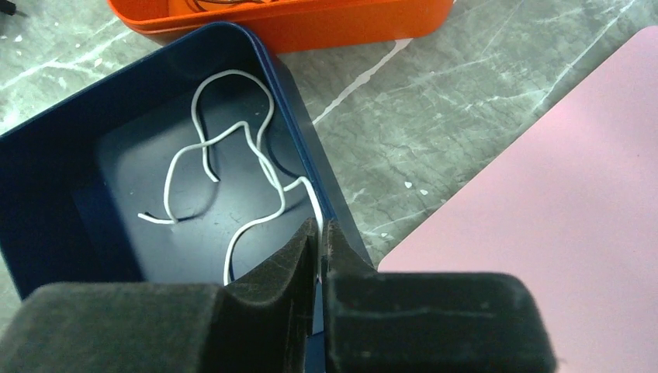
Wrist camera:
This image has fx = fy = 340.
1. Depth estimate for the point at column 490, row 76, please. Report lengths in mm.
202 mm from the camera.
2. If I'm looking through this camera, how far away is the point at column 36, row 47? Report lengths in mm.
Looks like 244 mm.
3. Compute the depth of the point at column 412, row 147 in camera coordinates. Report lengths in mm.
The depth is 211 mm.
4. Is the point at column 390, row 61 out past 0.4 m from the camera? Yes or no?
no
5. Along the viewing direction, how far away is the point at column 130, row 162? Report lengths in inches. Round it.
9 in or so.
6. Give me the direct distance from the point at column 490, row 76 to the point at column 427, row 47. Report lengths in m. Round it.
approx 0.04 m
